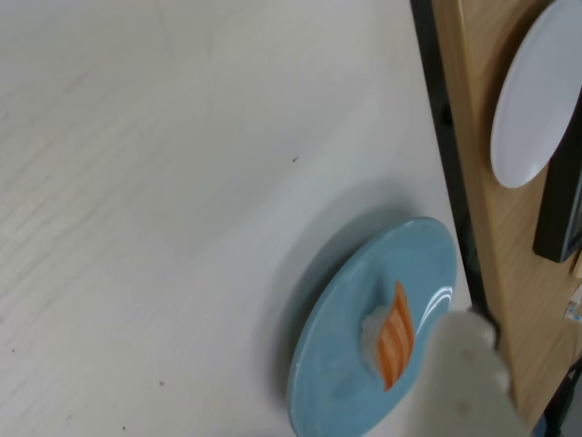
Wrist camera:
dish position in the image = (x=340, y=365)
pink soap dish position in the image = No pink soap dish in view.
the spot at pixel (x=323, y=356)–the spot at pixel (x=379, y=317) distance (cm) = 6.3
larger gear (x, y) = Not found.
